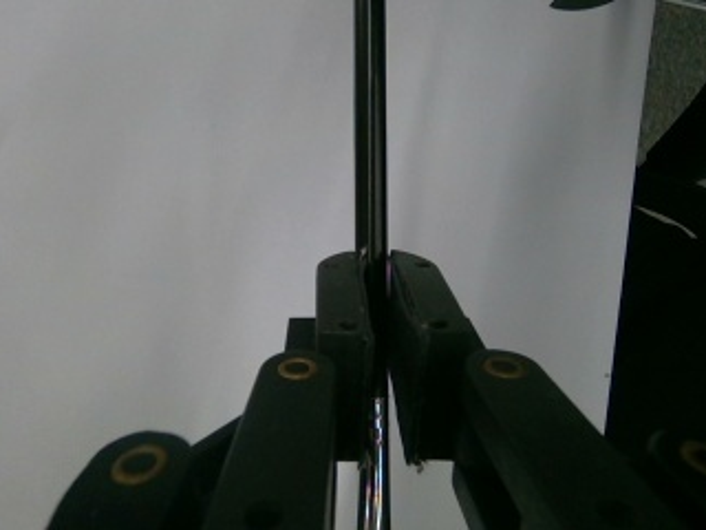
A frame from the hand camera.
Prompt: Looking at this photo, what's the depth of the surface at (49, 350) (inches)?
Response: Approximately 7.5 in.

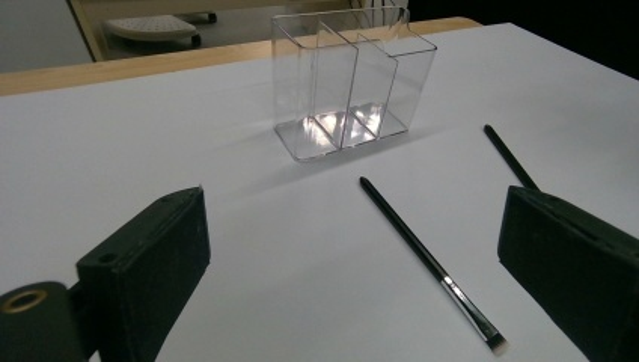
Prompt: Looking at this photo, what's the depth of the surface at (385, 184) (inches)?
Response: Approximately 10.8 in.

